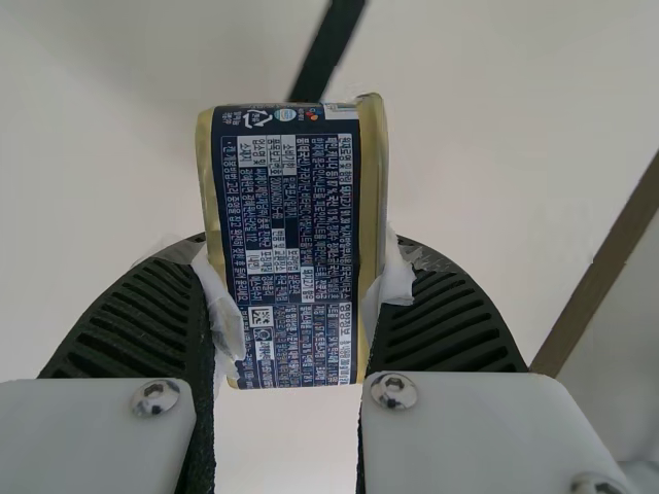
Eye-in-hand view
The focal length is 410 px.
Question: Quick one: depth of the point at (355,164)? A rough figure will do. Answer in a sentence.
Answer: The range from the camera to the point at (355,164) is 94 millimetres.

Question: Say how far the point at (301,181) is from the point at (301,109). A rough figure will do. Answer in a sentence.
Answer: The actual distance between the point at (301,181) and the point at (301,109) is close to 16 millimetres.

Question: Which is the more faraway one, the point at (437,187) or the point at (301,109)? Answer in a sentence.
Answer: From the camera's viewpoint, the farther of the point at (437,187) and the point at (301,109) is the point at (437,187).

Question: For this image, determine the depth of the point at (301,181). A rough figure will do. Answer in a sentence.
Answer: The point at (301,181) has a depth from the camera of 95 millimetres.

